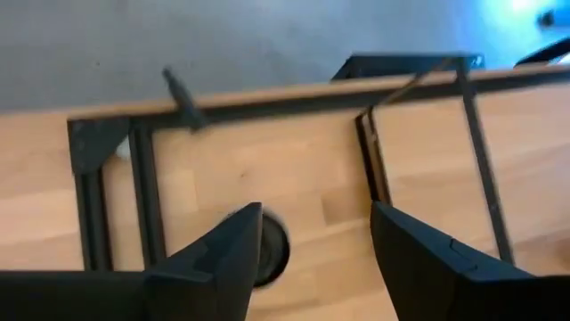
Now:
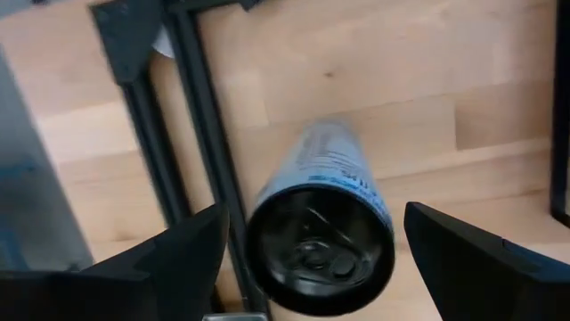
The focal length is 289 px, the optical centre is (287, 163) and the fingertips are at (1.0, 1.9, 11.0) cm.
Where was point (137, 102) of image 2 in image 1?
[88, 191]
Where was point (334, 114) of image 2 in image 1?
[246, 202]
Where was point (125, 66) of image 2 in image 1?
[86, 162]
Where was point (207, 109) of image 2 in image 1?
[152, 195]
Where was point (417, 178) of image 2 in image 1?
[303, 246]
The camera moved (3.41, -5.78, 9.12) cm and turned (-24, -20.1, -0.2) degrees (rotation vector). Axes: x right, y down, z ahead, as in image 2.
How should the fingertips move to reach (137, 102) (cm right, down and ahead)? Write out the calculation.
In image 1: (88, 191)
Lens distortion: small
With the camera's turn undone = (88, 191) rotated by (24, 20.1, 0.2) degrees = (208, 70)
Shift in x = 208 - 137 = 71 px
Pixels from centre = 208 - 287 = -79 px
Depth = (focal length × move right - pixels from centre × move ahead) / shift = (289 × 3.41 - (-79) × 9.12) / 71 = (985.49 - (-720.48)) / 71 = 1705.97 / 71 = 24.0 cm
Right of the camera = (x - centre x) × depth / focal length = (137 - 287) × 24.0 / 289 = -12.5 cm
Down from the camera = (y - centre y) × depth / focal length = (102 - 163) × 24.0 / 289 = -5.1 cm
Offset = (right, down, depth) - fingertips = (-12.5, -5.1, 24.0) - (1.0, 1.9, 11.0) = (-13.5, -7.0, 13.0) cm
Is that point where the fingertips would close? no
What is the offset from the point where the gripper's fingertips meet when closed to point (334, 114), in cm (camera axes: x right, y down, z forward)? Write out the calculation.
In image 1: (246, 202)
Lens distortion: small
With the camera's turn undone = (246, 202) rotated by (24, 20.1, 0.2) degrees = (351, 77)
Shift in y = 77 - 114 = -37 px
Pixels from centre = 77 - 163 = -86 px
Depth = (focal length × move down - pixels from centre × move ahead) / shift = (289 × (-5.78) - (-86) × 9.12) / (-37) = (-1670.42 - (-784.32)) / (-37) = -886.1 / (-37) = 23.9 cm
Right of the camera = (x - centre x) × depth / focal length = (334 - 287) × 23.9 / 289 = 3.9 cm
Down from the camera = (y - centre y) × depth / focal length = (114 - 163) × 23.9 / 289 = -4.1 cm
Offset = (right, down, depth) - fingertips = (3.9, -4.1, 23.9) - (1.0, 1.9, 11.0) = (2.9, -6.0, 12.9) cm
Is that point where the fingertips would close? no
